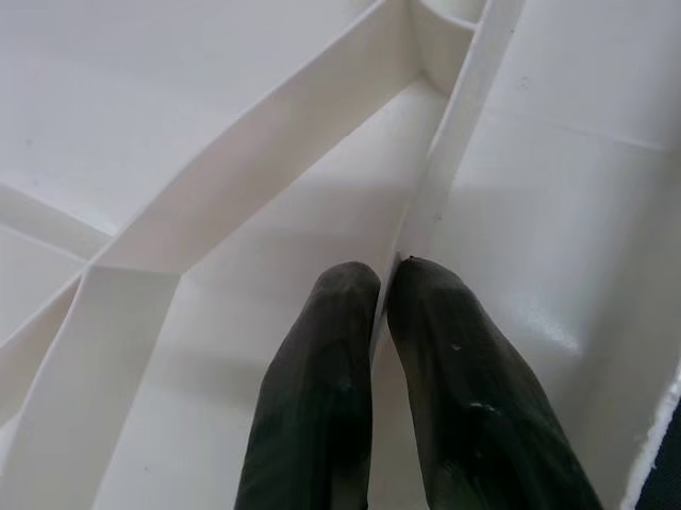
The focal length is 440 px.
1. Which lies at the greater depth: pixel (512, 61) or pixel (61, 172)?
pixel (61, 172)
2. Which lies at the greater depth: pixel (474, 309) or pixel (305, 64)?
pixel (305, 64)
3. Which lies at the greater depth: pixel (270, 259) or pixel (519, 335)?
pixel (270, 259)
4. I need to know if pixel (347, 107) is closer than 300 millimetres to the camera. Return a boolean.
True
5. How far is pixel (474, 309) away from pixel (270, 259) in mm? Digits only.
74
